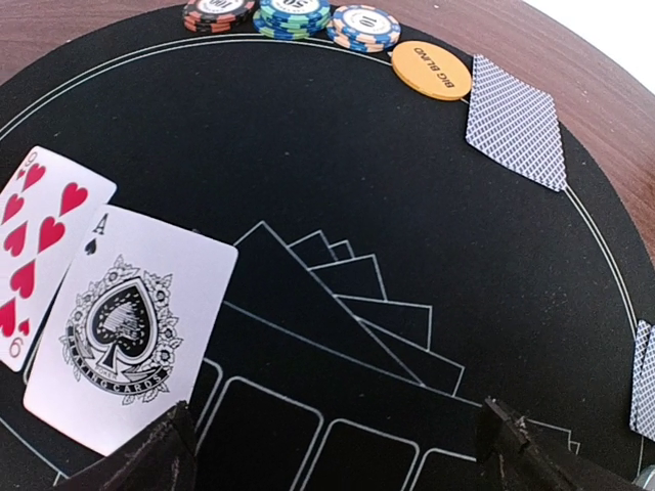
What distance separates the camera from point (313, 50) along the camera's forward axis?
0.167 meters

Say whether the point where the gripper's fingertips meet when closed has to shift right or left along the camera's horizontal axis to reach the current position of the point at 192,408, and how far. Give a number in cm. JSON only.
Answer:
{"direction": "left", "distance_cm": 4.6}

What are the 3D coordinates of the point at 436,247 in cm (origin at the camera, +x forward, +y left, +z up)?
(13.3, -4.1, -0.2)

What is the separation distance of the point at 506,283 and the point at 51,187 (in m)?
0.198

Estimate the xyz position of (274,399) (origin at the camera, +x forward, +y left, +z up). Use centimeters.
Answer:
(10.2, 1.8, -5.0)

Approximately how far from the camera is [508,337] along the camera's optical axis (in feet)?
0.404

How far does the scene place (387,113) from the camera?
157 millimetres

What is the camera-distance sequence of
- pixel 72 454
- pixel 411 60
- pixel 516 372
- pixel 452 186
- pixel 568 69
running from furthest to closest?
pixel 568 69 > pixel 411 60 > pixel 452 186 > pixel 516 372 > pixel 72 454

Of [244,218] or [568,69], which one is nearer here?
[244,218]

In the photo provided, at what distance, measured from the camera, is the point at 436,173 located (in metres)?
0.147

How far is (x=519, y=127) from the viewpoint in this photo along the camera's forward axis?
0.563ft

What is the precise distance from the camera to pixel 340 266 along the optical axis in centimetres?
12.3

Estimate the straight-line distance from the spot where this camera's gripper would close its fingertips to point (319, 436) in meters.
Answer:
0.012

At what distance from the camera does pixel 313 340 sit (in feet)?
0.366

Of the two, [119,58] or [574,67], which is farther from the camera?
[574,67]

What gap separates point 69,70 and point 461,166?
218 mm

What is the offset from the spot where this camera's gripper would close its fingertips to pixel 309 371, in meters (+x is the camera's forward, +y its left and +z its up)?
(0.015, 0.009, 0.013)

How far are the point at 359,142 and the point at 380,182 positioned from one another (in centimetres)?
2.1

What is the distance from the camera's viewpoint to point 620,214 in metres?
0.166

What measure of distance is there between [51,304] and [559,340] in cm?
20.6

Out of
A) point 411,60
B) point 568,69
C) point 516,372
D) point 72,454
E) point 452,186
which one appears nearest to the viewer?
point 72,454

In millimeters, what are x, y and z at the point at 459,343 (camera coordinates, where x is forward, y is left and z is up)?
(119, -47, -37)

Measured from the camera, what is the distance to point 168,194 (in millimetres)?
122

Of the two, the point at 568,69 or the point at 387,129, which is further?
the point at 568,69

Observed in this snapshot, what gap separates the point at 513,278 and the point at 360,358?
0.074m

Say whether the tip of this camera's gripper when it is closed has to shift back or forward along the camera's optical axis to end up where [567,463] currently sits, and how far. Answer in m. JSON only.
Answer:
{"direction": "back", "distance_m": 0.040}
